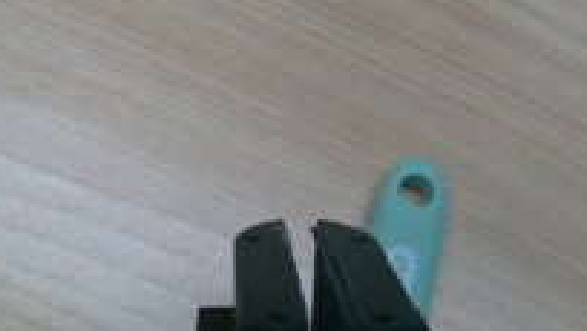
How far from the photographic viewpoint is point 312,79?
0.517ft

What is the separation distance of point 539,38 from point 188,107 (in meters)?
0.091

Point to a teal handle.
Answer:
(410, 214)

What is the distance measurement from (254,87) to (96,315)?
0.216 feet

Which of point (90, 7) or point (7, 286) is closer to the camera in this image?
point (7, 286)

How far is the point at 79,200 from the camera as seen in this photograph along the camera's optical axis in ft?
0.460

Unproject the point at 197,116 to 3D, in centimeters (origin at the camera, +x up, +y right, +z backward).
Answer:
(1.2, -2.3, -15.1)

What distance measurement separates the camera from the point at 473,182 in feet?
0.498

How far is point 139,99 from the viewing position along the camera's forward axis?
151 millimetres

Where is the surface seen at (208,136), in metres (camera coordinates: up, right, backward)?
(0.007, -0.020, -0.149)

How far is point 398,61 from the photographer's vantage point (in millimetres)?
162

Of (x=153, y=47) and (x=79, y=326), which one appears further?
(x=153, y=47)

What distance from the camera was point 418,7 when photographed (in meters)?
0.168

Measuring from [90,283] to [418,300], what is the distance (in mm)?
72

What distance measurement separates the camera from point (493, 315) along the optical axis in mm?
140

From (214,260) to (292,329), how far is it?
0.064 metres

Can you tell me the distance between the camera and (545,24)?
0.170 m

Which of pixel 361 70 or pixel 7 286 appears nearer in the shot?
pixel 7 286
